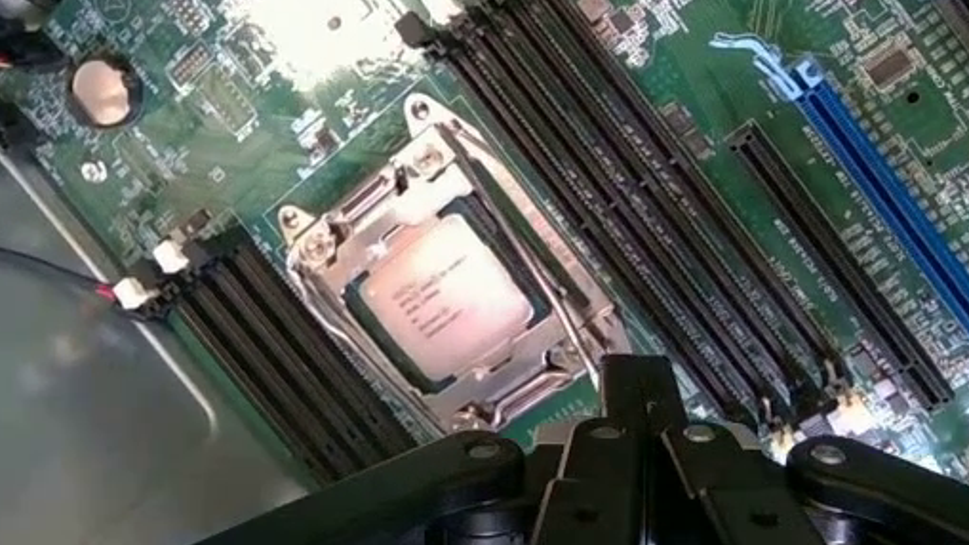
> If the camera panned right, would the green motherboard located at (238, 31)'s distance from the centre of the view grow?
yes
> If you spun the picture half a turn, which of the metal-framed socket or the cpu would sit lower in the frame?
the metal-framed socket
